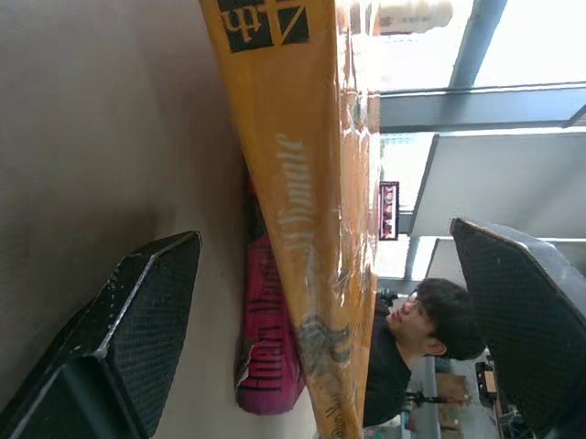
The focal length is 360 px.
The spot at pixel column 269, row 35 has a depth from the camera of 6.4 cm.
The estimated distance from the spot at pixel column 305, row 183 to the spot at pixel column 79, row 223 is 4.8 cm.
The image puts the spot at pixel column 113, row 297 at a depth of 6.3 cm.
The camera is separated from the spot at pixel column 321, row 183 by 8.0 cm.
